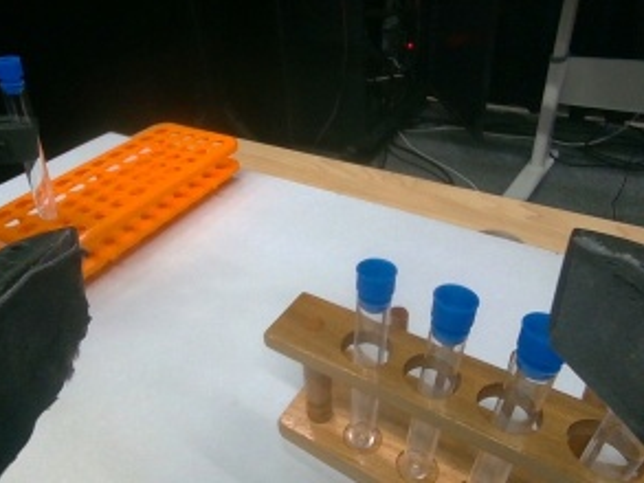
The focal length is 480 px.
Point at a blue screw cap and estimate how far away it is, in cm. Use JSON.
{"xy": [537, 358], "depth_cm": 15.9}
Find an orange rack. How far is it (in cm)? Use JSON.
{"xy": [143, 181], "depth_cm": 46.3}
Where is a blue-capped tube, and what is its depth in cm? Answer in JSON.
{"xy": [376, 271], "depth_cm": 19.5}
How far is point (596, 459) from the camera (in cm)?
16.0
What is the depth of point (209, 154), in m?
0.497
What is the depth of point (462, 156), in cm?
181.6
